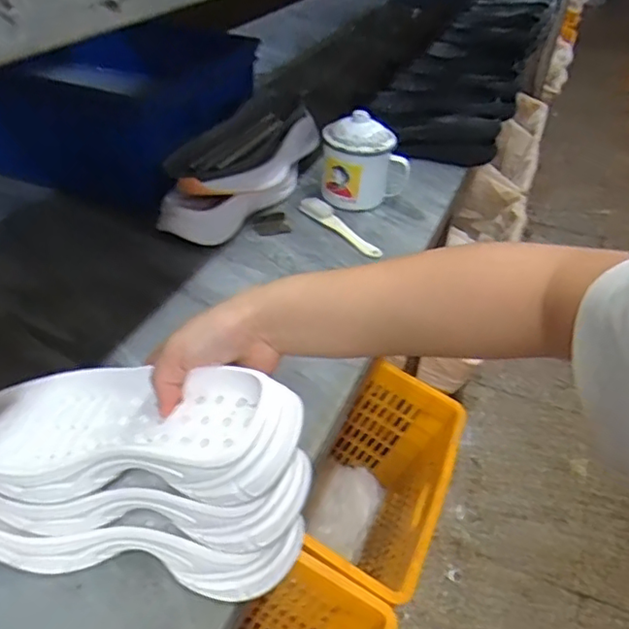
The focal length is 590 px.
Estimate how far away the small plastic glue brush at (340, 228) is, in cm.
83.7
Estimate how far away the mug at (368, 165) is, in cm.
89.0
